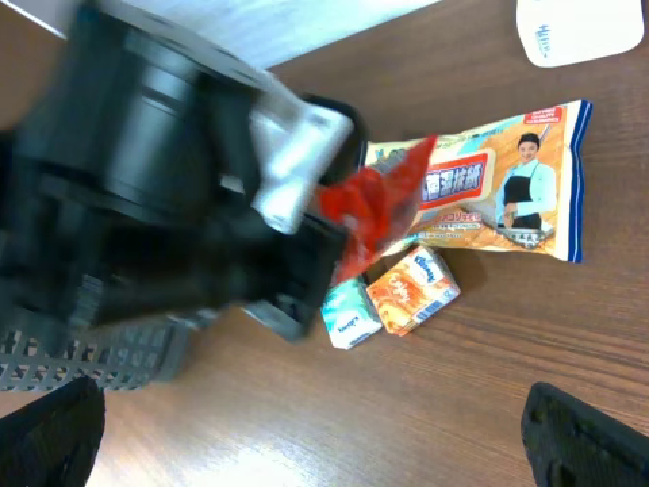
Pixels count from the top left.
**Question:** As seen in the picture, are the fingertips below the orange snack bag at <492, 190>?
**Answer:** Yes.

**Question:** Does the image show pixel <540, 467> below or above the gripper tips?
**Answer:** Below.

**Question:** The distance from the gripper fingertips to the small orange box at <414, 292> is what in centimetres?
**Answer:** 32.3 centimetres.

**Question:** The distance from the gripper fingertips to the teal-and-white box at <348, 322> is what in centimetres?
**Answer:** 35.2 centimetres.

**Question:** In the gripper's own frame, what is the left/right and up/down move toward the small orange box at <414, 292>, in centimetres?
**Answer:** Right 9.3 centimetres, down 13.8 centimetres.

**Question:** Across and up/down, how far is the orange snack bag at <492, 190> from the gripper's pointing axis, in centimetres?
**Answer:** Right 15.3 centimetres, down 4.3 centimetres.

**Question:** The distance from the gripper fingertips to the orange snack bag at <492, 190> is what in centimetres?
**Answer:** 33.0 centimetres.

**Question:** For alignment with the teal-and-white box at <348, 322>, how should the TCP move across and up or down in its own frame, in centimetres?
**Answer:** Right 3.5 centimetres, down 18.5 centimetres.

